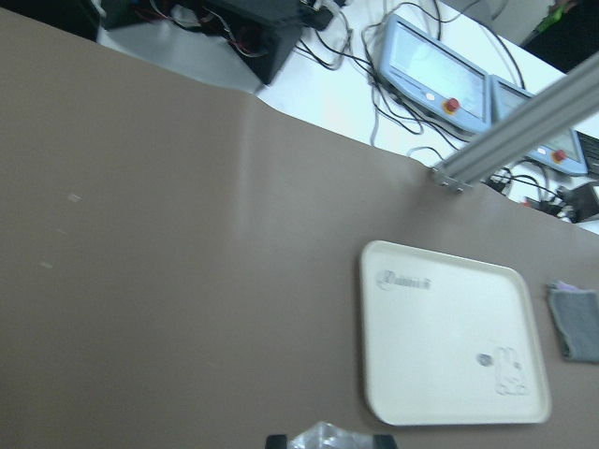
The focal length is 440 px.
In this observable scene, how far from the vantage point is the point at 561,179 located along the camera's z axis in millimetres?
1076

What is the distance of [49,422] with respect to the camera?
33.9 centimetres

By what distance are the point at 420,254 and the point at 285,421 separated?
0.959 ft

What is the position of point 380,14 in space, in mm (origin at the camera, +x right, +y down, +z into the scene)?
(187, -493, 1008)

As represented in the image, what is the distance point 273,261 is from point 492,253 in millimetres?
383

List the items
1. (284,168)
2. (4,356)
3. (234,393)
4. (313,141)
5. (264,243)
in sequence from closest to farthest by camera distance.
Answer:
(4,356)
(234,393)
(264,243)
(284,168)
(313,141)

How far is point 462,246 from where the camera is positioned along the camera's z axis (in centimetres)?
65.4

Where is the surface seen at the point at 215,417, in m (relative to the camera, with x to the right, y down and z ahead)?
(-0.077, 0.175, 0.398)

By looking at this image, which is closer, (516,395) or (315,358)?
(315,358)

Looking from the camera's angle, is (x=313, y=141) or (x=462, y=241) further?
(x=462, y=241)

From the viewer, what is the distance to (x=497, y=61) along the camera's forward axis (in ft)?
3.917

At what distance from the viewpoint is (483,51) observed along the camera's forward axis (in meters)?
1.178

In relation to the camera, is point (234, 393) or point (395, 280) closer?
point (234, 393)

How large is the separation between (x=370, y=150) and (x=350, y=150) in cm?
3.7

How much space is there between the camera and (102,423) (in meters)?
0.356

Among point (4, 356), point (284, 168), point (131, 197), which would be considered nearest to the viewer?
point (4, 356)

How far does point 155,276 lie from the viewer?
0.423 m

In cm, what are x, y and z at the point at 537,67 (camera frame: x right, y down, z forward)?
(71.5, -47.9, 130.4)

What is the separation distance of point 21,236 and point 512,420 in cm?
59.9

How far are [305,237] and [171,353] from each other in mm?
205

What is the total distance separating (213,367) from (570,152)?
1077 millimetres

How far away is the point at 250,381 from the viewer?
0.426m

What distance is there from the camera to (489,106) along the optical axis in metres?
1.008
